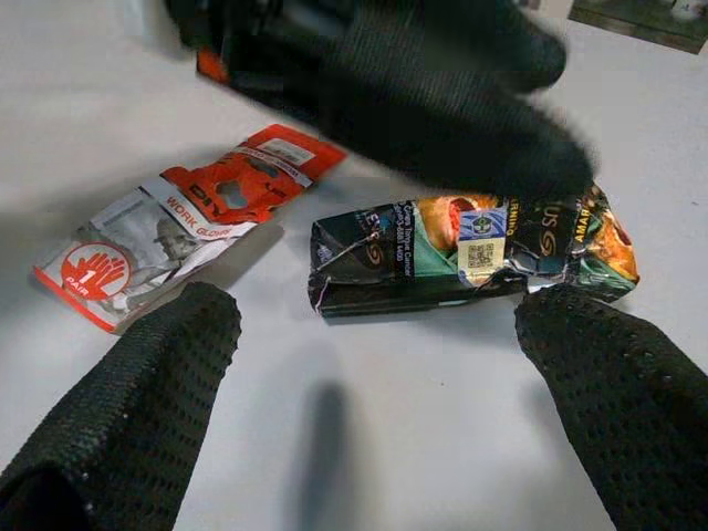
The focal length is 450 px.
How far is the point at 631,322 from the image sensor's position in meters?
0.073

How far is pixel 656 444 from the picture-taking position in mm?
63

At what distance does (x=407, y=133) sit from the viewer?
0.090 m

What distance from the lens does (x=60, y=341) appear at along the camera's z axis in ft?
0.493

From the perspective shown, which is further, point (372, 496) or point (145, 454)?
point (372, 496)

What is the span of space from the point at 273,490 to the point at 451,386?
63mm

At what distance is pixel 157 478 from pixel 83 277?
11.7 centimetres

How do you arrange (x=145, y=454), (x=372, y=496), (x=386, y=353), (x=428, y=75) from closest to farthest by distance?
(x=145, y=454) < (x=428, y=75) < (x=372, y=496) < (x=386, y=353)

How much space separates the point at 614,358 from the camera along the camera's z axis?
70 mm

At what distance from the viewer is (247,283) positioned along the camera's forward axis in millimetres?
177

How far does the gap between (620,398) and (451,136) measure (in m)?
0.054

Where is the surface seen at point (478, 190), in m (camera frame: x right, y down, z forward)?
(0.027, -0.014, 0.095)

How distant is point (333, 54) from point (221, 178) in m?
0.117

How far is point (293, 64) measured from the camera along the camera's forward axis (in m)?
0.095

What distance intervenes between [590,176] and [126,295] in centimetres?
14.5

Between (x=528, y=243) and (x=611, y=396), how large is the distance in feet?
0.325

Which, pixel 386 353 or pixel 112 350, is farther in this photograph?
pixel 386 353

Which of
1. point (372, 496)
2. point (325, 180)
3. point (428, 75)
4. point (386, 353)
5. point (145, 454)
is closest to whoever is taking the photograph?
point (145, 454)

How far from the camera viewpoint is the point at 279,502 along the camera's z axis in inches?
4.66

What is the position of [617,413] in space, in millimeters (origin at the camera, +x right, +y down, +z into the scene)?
(41, 24, 70)

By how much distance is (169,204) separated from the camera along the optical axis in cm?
18.0

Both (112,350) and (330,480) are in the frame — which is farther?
(330,480)

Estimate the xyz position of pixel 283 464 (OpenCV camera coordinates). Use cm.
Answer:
(-2.0, 5.9, 12.7)
